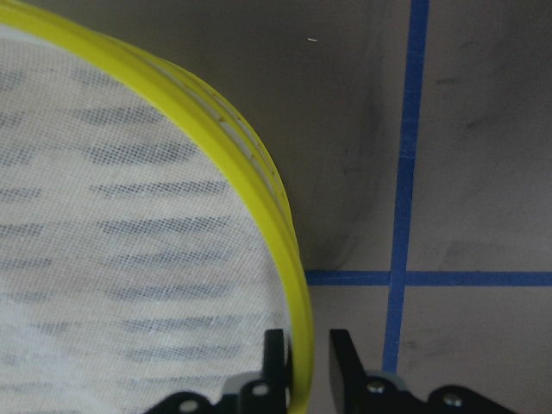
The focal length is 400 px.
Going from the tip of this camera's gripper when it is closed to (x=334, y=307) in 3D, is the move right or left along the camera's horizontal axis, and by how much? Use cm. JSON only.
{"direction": "right", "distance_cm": 2.3}

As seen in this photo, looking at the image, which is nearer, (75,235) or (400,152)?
(75,235)

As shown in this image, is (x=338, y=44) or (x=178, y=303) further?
(x=338, y=44)

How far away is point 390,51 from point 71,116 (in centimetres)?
16.8

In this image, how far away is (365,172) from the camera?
0.238m

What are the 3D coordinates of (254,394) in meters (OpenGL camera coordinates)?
(-0.007, -0.053, -0.110)

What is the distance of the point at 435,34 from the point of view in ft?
0.728

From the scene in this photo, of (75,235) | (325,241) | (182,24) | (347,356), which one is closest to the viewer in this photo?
(347,356)

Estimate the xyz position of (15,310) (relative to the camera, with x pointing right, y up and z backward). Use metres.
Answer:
(-0.107, -0.043, -0.161)

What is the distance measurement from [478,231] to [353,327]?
100 millimetres

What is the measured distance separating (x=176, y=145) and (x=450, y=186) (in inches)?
6.75

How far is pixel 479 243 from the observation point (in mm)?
250

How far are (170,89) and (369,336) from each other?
211mm

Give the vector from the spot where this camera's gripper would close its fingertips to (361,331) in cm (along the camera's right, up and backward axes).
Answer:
(4.2, -2.4, -10.3)

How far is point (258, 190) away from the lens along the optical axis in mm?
122

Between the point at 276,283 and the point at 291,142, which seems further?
the point at 291,142

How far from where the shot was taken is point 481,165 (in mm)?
239

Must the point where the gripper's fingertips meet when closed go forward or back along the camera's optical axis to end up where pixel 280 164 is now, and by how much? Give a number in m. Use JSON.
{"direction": "forward", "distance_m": 0.077}

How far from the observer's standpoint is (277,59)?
0.733ft

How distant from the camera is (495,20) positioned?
0.724 ft

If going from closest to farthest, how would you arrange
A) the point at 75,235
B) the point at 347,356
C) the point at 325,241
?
the point at 347,356 → the point at 75,235 → the point at 325,241

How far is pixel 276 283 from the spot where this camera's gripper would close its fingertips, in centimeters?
3.3

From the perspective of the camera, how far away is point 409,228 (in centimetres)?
24.7

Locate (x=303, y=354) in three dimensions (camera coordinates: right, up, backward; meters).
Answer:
(0.007, -0.051, -0.135)

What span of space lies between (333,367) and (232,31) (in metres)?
0.178

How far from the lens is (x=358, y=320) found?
260mm

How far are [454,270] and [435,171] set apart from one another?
6.6cm
